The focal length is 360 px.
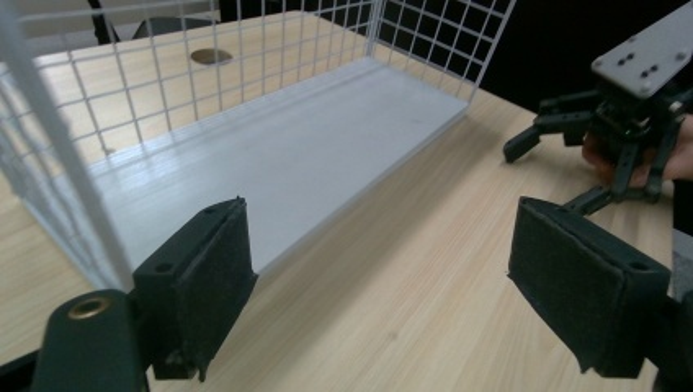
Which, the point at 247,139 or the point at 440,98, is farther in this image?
the point at 440,98

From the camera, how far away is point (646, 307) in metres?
0.064

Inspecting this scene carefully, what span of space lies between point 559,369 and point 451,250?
0.327 feet

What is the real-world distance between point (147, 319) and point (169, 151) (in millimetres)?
246

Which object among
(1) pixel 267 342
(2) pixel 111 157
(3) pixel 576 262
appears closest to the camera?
(3) pixel 576 262

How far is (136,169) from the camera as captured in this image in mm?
261

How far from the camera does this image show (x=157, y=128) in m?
0.307

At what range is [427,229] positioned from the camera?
0.284 meters

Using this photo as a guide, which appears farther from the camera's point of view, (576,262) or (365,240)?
(365,240)

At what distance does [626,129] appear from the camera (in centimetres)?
30.2

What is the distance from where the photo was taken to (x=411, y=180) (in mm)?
326

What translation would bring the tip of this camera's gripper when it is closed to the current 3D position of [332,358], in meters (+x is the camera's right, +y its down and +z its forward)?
(-0.017, 0.083, 0.085)

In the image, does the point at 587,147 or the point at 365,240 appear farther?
the point at 587,147

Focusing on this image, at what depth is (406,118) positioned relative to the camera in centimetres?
37.6

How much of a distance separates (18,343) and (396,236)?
0.750 feet

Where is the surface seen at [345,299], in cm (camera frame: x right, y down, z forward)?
(-0.1, 6.6, 22.6)

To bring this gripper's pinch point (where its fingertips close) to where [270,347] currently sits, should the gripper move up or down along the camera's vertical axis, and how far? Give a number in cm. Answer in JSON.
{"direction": "down", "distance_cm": 7.6}

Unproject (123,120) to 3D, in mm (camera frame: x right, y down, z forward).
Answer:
(-196, -67, 309)

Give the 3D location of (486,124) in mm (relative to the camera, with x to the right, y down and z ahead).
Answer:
(169, -86, 428)

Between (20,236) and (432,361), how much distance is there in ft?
0.863

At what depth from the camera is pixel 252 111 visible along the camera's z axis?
1.111 feet

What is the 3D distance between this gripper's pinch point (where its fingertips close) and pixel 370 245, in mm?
151

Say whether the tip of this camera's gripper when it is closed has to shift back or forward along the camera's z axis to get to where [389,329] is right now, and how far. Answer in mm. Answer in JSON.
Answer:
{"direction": "forward", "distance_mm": 103}

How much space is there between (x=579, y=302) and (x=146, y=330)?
3.38 inches

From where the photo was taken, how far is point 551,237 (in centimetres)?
8.1

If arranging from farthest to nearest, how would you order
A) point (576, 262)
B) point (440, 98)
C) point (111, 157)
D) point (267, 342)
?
point (440, 98) > point (111, 157) > point (267, 342) > point (576, 262)

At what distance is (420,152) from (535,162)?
0.434ft
